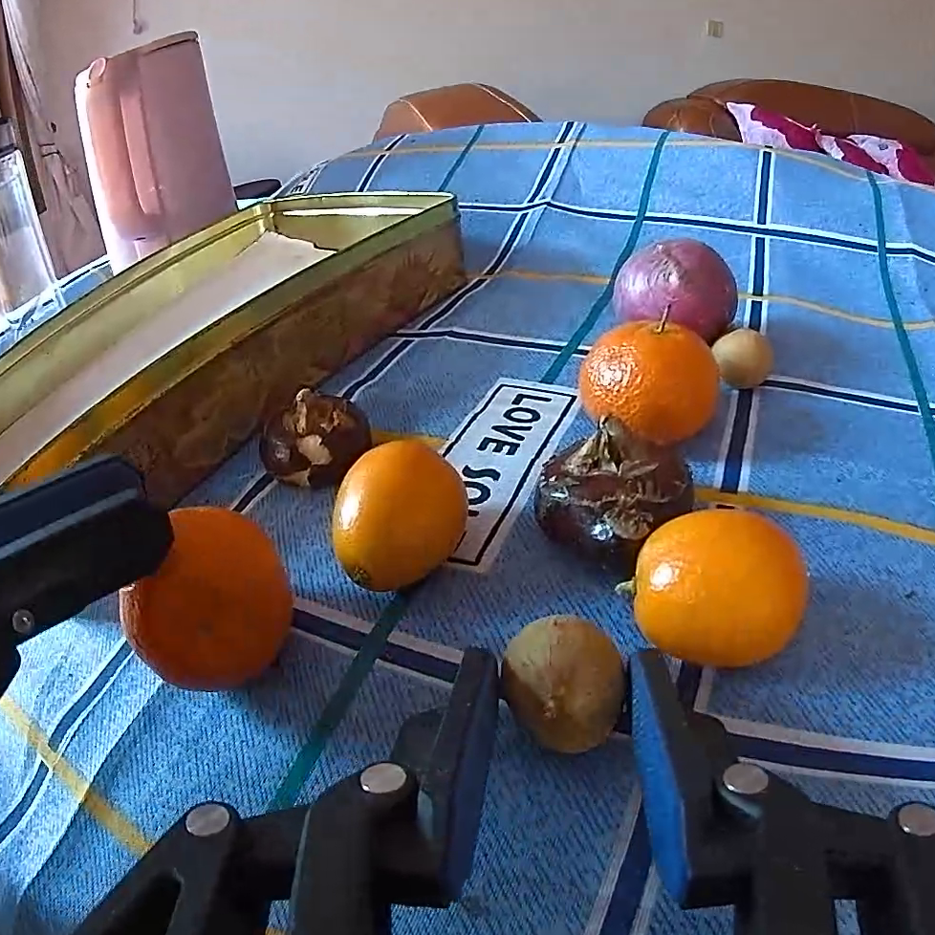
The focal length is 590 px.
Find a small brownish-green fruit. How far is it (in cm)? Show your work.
Location: (565, 684)
Opposite edges: (564, 615), (564, 753)
Size in the image = 753 − 615 = 138 px
True size ≈ 2.8 cm
Depth = focal length × true size / size in the image = 590 × 2.8 / 138 = 12.0 cm
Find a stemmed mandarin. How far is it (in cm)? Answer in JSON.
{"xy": [651, 383], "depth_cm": 17.6}
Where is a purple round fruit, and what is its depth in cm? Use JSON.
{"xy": [675, 288], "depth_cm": 20.5}
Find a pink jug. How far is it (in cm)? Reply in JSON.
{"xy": [154, 135], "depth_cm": 31.4}
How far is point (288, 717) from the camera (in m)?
0.127
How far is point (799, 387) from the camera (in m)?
0.221
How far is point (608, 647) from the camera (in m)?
0.117
